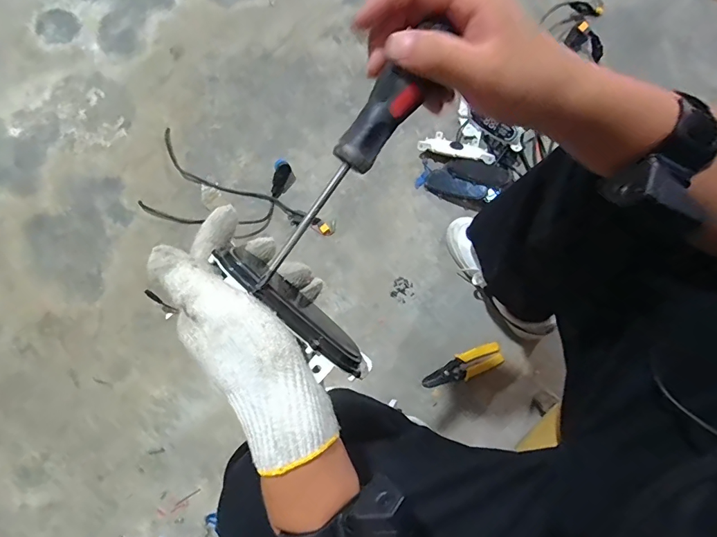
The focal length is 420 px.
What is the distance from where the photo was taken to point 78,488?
2.608 feet

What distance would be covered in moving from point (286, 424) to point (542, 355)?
0.691 meters

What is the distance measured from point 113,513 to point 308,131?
848mm

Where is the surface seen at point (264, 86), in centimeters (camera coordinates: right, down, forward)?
(-21.1, -41.1, 94.1)

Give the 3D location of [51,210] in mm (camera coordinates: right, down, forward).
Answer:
(-662, -126, 901)

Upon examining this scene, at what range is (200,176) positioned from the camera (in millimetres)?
894

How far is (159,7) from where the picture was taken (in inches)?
38.03

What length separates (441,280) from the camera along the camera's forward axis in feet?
2.786

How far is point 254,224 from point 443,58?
2.266ft

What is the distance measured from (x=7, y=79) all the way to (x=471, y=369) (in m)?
1.198

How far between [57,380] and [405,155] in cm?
84.1

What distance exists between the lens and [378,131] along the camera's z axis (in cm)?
26.1

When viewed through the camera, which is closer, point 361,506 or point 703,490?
point 361,506

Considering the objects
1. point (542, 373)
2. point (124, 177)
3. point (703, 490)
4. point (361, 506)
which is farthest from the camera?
point (124, 177)

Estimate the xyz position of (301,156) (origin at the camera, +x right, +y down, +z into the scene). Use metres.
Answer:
(-0.122, -0.240, 0.889)

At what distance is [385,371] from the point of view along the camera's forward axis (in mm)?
821

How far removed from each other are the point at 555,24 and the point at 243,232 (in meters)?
0.853

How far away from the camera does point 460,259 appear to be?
0.829 meters

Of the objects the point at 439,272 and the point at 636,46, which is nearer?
the point at 439,272

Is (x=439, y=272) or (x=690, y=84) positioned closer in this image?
(x=439, y=272)

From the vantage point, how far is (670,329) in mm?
391

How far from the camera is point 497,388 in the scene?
0.808 meters

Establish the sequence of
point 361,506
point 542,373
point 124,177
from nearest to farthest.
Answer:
1. point 361,506
2. point 542,373
3. point 124,177
